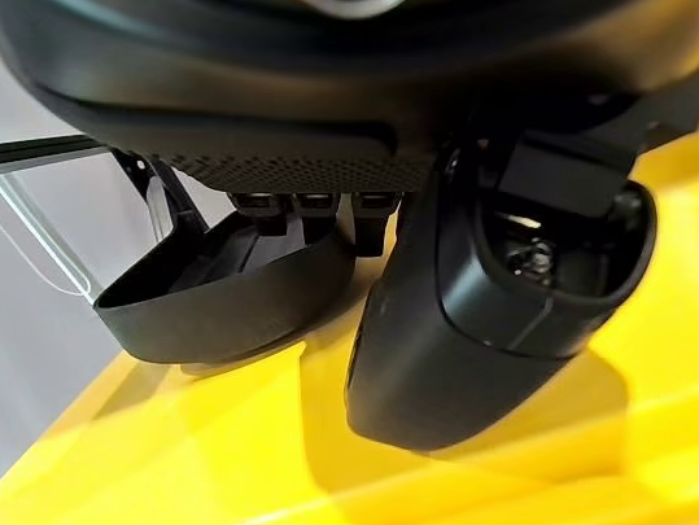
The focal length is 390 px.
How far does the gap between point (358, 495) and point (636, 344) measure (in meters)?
0.070

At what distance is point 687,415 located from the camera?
0.071 meters

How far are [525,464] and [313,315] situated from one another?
10.9 centimetres

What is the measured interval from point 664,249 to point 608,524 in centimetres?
7.9

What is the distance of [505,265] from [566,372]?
0.051 m

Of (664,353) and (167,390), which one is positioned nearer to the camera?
(664,353)

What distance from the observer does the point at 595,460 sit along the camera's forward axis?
72 millimetres

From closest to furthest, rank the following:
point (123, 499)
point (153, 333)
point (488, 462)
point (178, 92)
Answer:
1. point (178, 92)
2. point (488, 462)
3. point (123, 499)
4. point (153, 333)

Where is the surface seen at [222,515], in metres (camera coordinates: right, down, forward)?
(-0.032, 0.064, 0.097)

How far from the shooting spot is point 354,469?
93 mm

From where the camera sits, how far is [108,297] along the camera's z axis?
0.198 metres

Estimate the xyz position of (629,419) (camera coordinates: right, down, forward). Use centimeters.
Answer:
(5.3, 3.0, 7.4)

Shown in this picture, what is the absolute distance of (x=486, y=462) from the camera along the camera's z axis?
81mm

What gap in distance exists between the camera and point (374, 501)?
0.085 meters

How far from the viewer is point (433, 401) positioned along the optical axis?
0.228 feet

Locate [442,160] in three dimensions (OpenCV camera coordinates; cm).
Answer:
(1.4, -1.6, 6.1)

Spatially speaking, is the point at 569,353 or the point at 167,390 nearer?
the point at 569,353

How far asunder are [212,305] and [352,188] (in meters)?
0.093

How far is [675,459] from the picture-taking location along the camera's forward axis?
0.224 feet

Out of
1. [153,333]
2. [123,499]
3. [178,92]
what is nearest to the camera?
[178,92]

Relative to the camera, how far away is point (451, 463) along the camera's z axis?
0.276 ft

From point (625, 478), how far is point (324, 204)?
99 millimetres

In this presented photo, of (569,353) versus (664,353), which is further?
(664,353)
